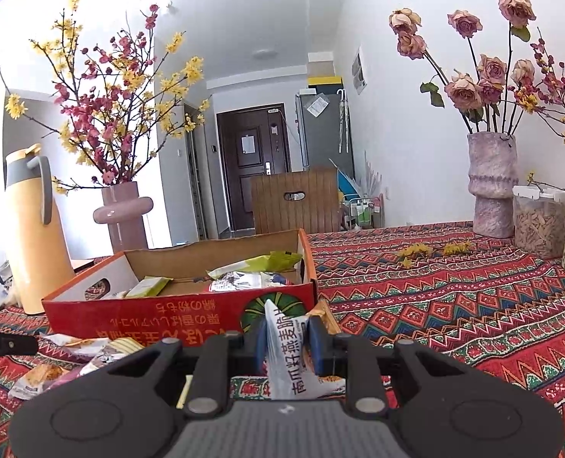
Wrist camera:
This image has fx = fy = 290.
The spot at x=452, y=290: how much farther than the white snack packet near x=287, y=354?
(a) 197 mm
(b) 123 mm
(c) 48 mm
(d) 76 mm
(a)
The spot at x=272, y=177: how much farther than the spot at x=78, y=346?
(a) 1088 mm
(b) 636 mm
(a)
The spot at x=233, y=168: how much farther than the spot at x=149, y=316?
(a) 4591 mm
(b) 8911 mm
(a)
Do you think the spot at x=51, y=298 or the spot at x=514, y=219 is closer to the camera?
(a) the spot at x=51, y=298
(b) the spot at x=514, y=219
(a)
